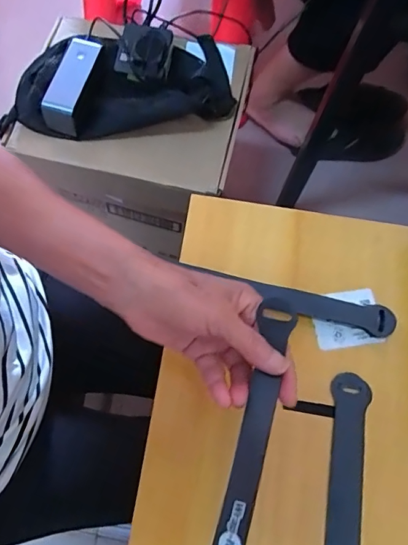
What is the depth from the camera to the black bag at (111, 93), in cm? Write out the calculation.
Edge pixels: (0, 124), (230, 87)
Real size across the view ≈ 34.7 cm
Size in pixels = sqrt((230 - 0)^2 + (124 - 87)^2) = 233 px
Focal length ≈ 440 px
Depth = focal length * real size / size in pixels = 440 * 34.7 / 233 = 65.5 cm
